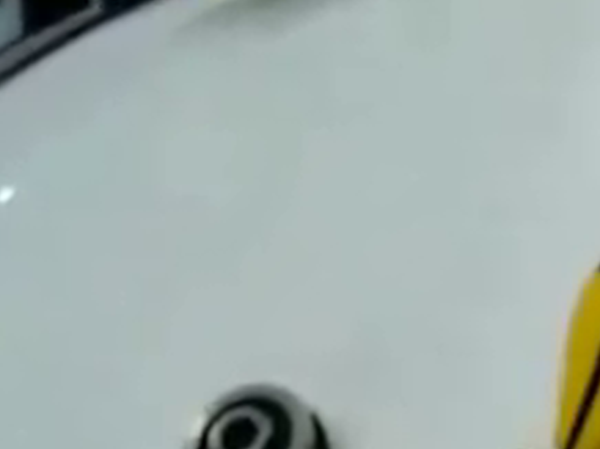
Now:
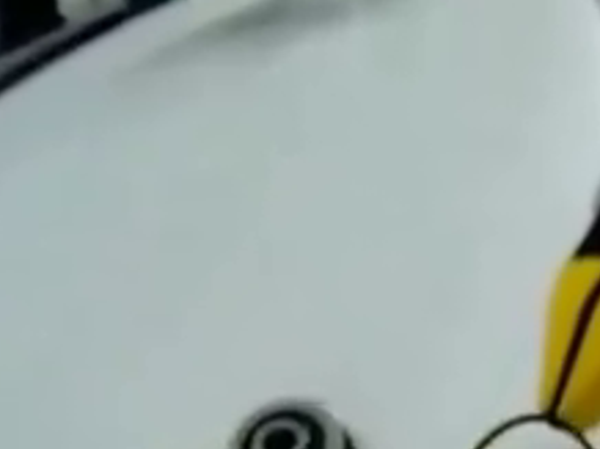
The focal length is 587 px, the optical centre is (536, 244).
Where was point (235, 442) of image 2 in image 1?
[194, 438]
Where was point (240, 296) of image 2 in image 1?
[228, 268]
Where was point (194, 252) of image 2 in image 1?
[186, 221]
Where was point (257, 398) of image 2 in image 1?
[232, 381]
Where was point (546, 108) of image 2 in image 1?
[574, 69]
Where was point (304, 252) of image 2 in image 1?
[300, 220]
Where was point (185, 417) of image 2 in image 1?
[156, 401]
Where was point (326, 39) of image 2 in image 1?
[346, 6]
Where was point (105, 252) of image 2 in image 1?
[99, 223]
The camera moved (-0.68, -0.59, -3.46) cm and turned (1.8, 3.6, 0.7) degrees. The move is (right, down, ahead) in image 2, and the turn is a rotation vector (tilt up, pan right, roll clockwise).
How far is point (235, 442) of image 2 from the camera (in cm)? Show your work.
Same point in image 1: (194, 438)
Lens distortion: too large to triangulate
Estimated depth ~ 17.1 cm
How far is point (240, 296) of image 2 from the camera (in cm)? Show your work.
Same point in image 1: (228, 268)
Lens distortion: too large to triangulate
Estimated depth ~ 25.8 cm
